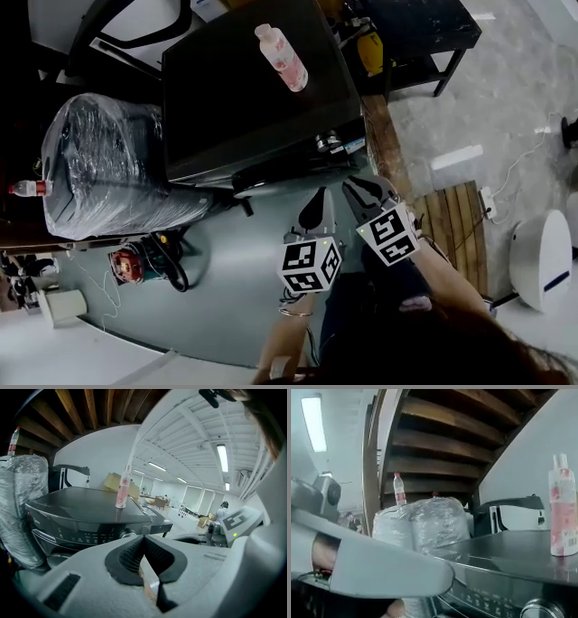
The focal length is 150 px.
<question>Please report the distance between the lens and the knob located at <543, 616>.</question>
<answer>12.7 cm</answer>
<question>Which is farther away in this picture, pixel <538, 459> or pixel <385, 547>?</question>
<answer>pixel <538, 459></answer>
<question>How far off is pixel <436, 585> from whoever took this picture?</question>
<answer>9.7 cm</answer>
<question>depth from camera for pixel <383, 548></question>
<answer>9.0 cm</answer>
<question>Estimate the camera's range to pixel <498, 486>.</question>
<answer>190.5 cm</answer>
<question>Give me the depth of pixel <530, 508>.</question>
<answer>111.7 cm</answer>
